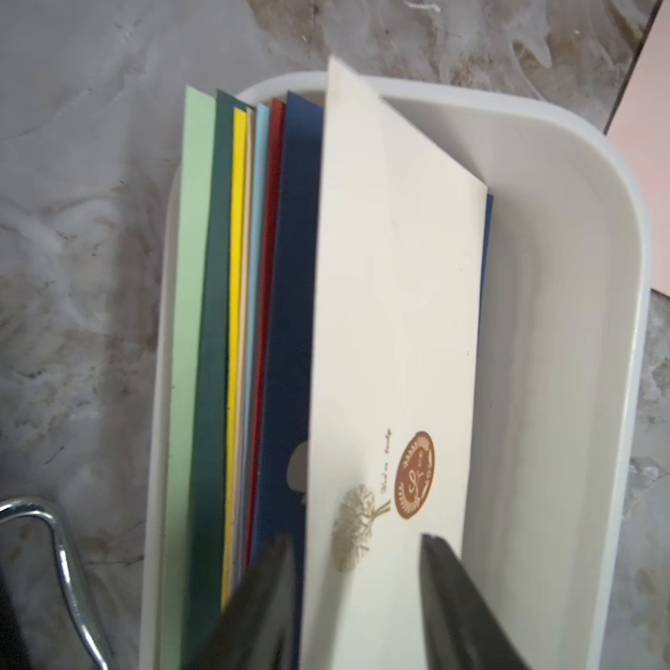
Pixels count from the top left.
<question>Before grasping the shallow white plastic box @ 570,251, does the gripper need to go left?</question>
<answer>no</answer>
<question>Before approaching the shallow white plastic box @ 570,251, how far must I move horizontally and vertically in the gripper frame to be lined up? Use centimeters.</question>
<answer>right 8.4 centimeters, up 4.8 centimeters</answer>
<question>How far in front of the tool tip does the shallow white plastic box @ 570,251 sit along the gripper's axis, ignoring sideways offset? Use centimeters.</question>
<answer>8.9 centimeters</answer>
